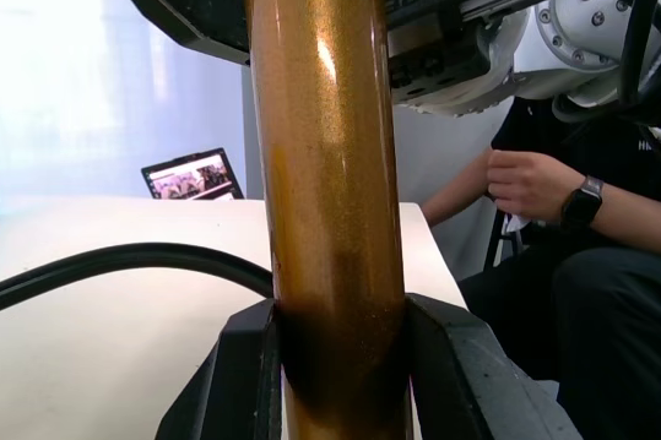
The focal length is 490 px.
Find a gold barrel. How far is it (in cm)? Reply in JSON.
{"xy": [315, 16], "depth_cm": 8.4}
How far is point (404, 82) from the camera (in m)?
0.15
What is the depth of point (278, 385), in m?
0.08
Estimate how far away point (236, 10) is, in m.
0.11
